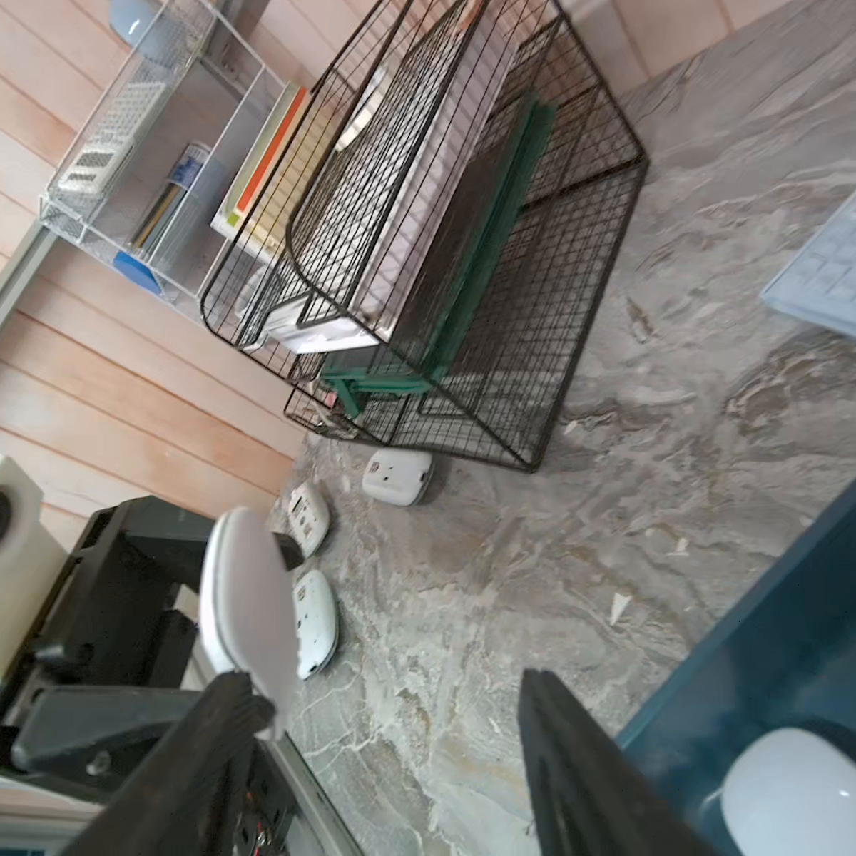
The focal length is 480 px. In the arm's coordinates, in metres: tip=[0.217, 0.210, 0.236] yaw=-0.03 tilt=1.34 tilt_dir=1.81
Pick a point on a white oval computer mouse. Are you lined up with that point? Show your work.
White oval computer mouse: at (804, 804)
Where the gripper would land if it went straight down: (768, 807)
Gap right in the picture ≈ 0.013 m
Gap up in the picture ≈ 0.000 m
Picture right, in the arm's axes = (cos(yaw), sin(yaw)) = (cos(-0.03), sin(-0.03)) = (1.000, -0.030)
Picture up, in the arm's axes = (-sin(yaw), cos(yaw)) = (0.030, 1.000)
Move = gap right · picture right + gap up · picture up = 0.013 · (1.000, -0.030) + 0.000 · (0.030, 1.000) = (0.013, 0.000) m
Target = tip + move = (0.217, 0.210) + (0.013, 0.000) = (0.230, 0.210) m
Length of the move = √(0.013² + 0.000²) = 0.013 m
Lined up (within 0.02 m)? 0.013 < 0.02, so yes
